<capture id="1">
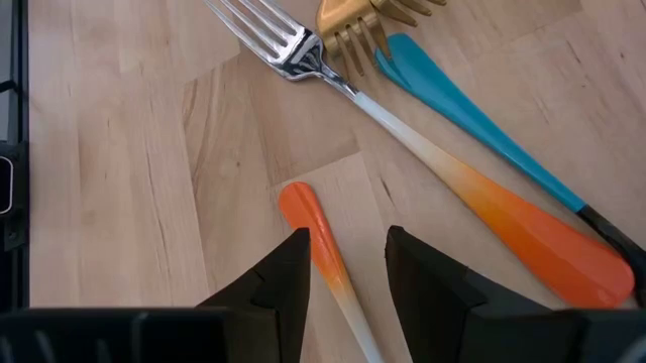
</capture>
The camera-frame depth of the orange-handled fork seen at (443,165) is 12.4 centimetres.
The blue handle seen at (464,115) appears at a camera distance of 12.4 centimetres.
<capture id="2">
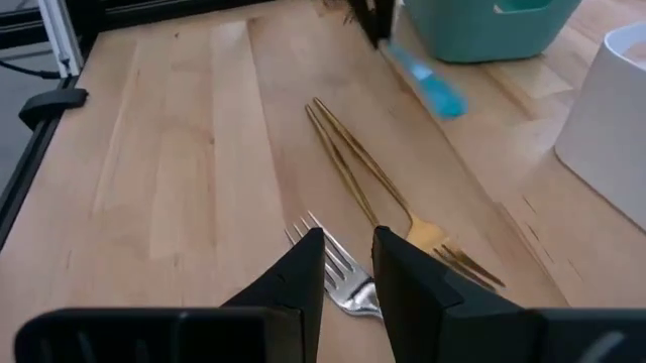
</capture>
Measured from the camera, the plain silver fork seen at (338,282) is 18.9 centimetres away.
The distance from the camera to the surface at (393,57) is 34.0 centimetres.
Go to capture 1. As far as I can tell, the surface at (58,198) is 21.9 centimetres from the camera.
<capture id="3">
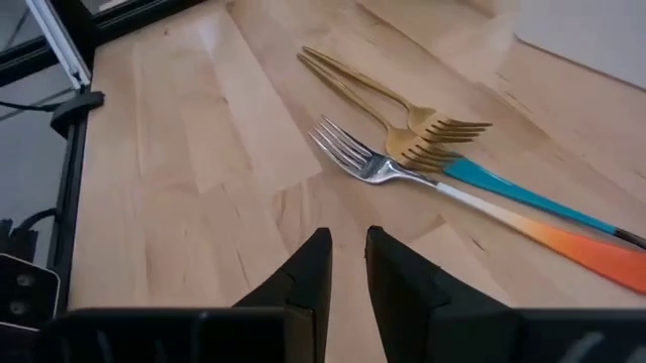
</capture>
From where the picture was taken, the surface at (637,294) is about 14.9 centimetres away.
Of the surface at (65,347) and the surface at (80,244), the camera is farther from the surface at (80,244).
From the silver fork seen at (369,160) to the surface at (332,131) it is 4.5 centimetres.
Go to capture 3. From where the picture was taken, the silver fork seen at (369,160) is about 22.9 centimetres away.
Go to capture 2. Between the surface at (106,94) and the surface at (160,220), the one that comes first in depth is the surface at (160,220).
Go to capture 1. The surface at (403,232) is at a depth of 10.3 centimetres.
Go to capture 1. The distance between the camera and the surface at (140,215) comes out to 18.6 centimetres.
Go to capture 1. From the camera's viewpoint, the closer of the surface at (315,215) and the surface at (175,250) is the surface at (315,215).
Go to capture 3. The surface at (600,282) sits 15.5 centimetres from the camera.
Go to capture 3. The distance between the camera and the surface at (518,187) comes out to 19.3 centimetres.
